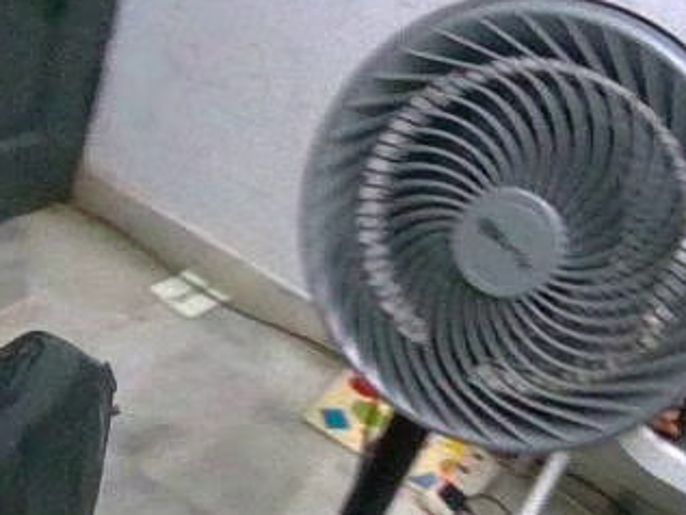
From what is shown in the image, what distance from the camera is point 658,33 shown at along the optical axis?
47.6 cm

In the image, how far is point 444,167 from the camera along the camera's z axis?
0.507 meters

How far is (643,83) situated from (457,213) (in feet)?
0.386

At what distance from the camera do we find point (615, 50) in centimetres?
47.5

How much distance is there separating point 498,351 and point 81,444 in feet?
1.454

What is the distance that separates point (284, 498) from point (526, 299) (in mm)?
755

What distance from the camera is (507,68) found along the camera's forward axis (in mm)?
491

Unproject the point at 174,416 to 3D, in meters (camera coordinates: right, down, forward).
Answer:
(-0.239, 0.226, 1.223)

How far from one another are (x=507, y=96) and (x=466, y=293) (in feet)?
0.368

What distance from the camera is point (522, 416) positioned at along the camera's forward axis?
511 millimetres

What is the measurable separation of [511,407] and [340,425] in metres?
0.845

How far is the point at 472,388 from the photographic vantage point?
522 mm

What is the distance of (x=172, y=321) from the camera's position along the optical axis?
1395 millimetres

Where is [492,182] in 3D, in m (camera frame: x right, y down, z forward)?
(0.083, -0.041, 0.503)

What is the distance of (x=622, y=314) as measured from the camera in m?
0.488

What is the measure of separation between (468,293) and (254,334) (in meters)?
0.962

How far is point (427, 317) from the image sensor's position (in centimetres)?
53.0

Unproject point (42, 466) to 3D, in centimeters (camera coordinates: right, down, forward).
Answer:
(-2.7, 1.9, 7.7)
